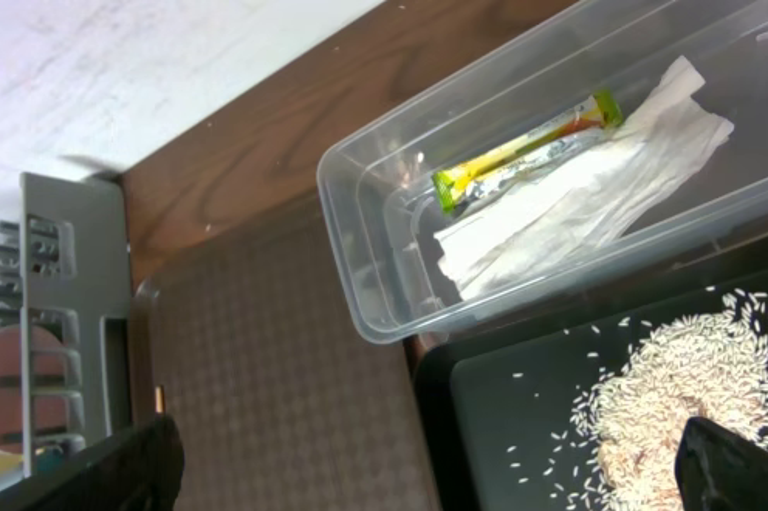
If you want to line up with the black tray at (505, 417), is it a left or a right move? right
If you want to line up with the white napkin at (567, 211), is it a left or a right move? right
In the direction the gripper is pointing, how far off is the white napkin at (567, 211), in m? 0.257
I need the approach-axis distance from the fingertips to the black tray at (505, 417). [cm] 20.5
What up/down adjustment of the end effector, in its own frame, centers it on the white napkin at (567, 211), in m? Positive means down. 0.030
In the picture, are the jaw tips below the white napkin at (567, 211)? yes
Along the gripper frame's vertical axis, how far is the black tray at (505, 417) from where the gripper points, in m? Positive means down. 0.162
